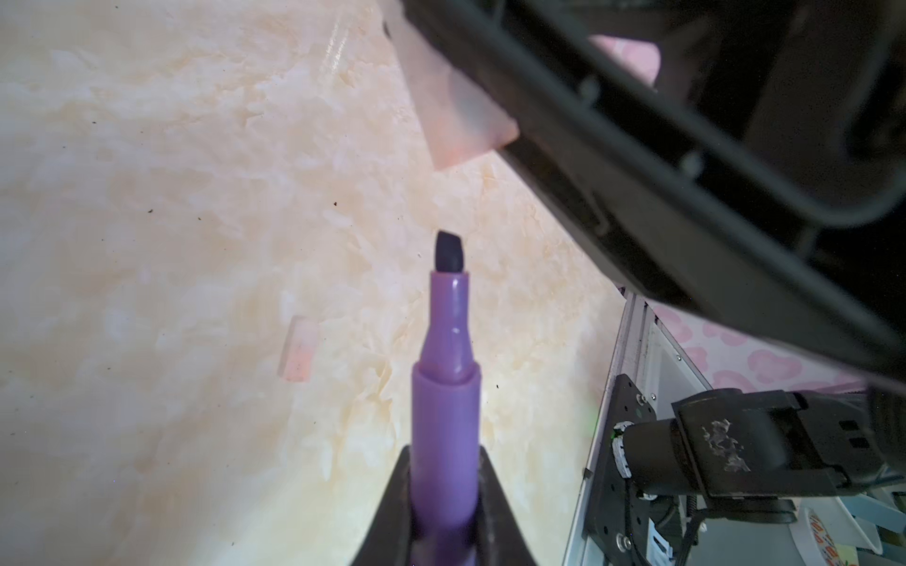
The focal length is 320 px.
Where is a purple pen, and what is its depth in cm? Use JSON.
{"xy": [435, 451], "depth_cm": 6.2}
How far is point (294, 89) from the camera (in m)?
0.310
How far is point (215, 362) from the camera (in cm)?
18.4
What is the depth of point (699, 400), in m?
0.283
